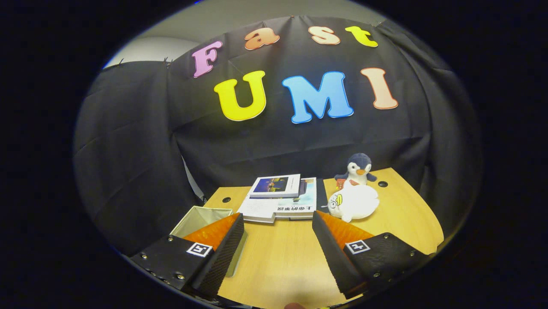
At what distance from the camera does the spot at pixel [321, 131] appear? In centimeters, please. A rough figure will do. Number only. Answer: 73
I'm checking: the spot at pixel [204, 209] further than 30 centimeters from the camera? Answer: Yes.
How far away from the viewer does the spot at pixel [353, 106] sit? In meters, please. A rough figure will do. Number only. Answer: 0.62
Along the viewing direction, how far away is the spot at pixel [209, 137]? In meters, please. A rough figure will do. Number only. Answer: 0.87
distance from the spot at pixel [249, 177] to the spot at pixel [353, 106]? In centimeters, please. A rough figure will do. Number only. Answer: 82
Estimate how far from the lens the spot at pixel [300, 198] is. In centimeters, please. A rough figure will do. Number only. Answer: 55
